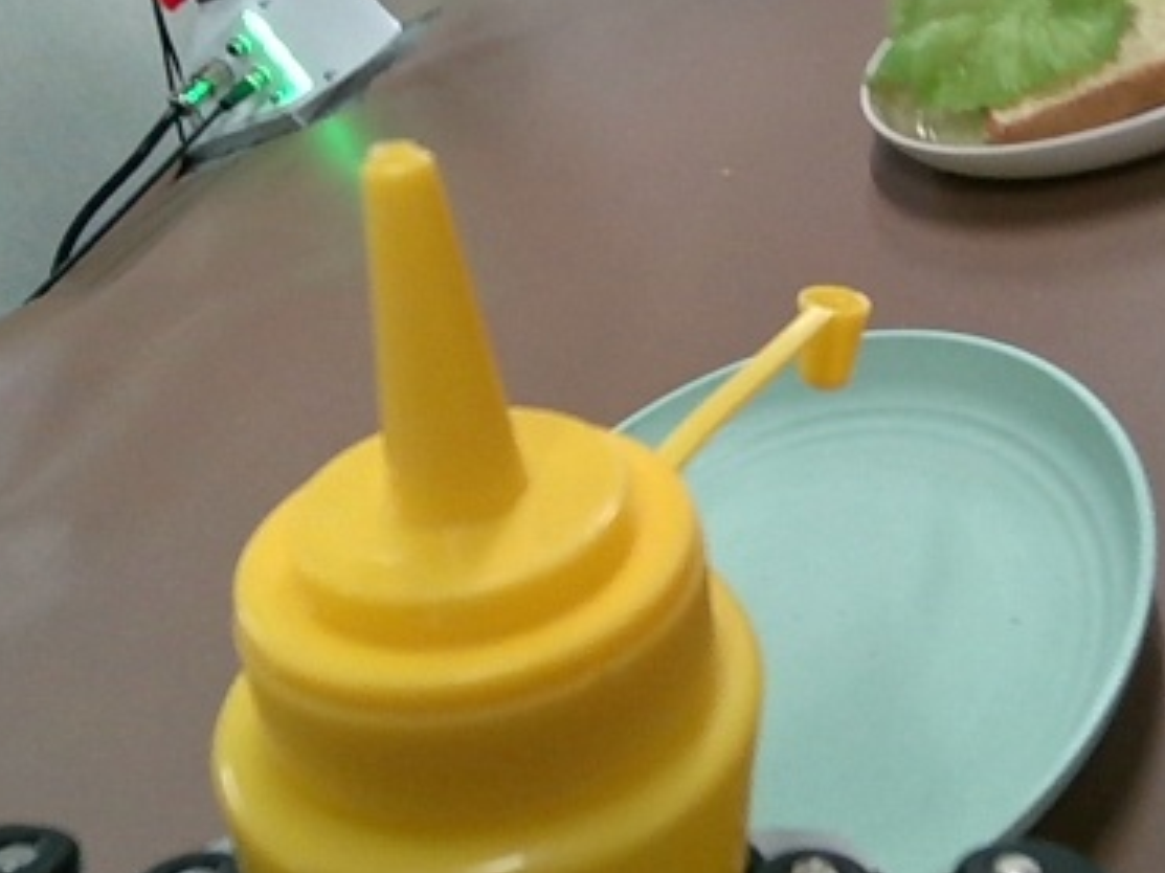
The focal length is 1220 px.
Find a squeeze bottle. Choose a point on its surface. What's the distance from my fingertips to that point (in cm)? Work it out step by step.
Where the fingertips would meet: pixel (581, 781), depth ≈ 16.4 cm
Squeeze bottle: pixel (482, 774), depth ≈ 8.8 cm
Ahead = object depth − fingertip depth = 8.8 − 16.4 = -7.6 cm
Right of the fingertips ≈ -0.2 cm
Down from the fingertips ≈ -2.8 cm
Straight-line distance = √(ahead² + right² + down²) = √((-7.6)² + (-0.2)² + (-2.8)²) = 8.1 cm
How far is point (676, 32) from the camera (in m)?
0.771
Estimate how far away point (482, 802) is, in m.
0.089
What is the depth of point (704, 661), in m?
0.097
